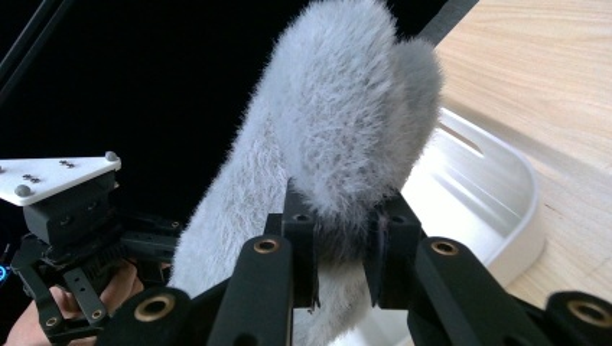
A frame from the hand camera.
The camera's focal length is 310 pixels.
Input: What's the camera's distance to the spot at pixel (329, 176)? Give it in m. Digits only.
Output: 0.084
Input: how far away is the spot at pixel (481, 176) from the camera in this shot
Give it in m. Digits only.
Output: 0.268
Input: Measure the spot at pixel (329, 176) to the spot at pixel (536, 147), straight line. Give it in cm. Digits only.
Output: 26.3
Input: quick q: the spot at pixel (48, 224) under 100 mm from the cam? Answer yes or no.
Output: No.
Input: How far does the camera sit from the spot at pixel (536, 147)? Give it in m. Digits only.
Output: 0.265
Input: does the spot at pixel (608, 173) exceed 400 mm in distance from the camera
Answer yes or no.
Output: No.
